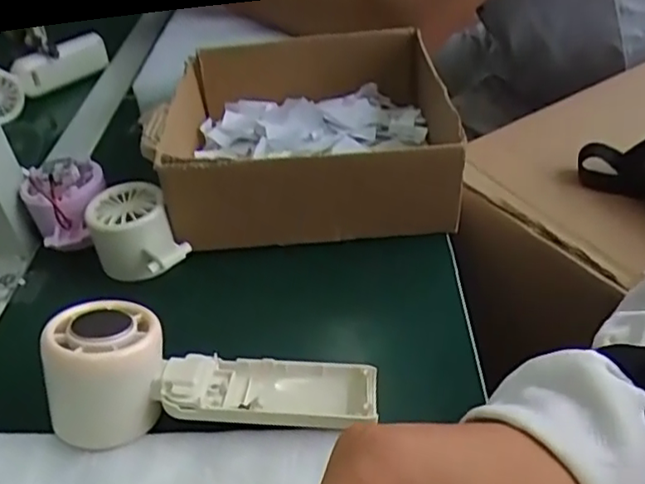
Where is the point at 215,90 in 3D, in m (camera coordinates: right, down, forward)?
(-0.094, -0.134, 0.553)

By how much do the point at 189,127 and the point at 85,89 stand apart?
25.2 cm

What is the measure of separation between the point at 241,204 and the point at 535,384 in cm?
22.7

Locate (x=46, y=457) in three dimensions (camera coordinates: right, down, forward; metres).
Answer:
(-0.136, 0.106, 0.308)

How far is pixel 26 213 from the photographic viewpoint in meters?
0.43

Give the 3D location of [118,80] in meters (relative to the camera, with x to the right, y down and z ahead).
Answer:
(-0.214, -0.169, 0.654)

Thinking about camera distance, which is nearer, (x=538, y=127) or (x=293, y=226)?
(x=293, y=226)

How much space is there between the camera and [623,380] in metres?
0.24

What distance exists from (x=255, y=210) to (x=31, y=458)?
19.3 cm

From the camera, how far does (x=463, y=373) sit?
0.53 meters

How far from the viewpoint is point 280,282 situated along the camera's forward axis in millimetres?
460

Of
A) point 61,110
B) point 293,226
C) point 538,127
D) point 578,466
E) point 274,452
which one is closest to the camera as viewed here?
point 578,466

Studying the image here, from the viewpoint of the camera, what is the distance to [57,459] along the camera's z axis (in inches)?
12.06

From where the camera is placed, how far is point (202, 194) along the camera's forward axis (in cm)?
40.1

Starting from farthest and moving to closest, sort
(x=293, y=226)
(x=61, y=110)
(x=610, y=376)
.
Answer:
(x=61, y=110), (x=293, y=226), (x=610, y=376)

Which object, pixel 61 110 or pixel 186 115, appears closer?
pixel 186 115

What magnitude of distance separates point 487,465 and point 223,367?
169 mm

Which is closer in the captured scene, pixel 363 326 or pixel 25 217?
pixel 25 217

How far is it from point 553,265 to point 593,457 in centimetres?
23.4

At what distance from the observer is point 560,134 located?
621mm

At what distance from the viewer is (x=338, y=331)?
19.70 inches

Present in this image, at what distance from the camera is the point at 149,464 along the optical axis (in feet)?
0.99

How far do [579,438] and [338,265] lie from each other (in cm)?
25.4
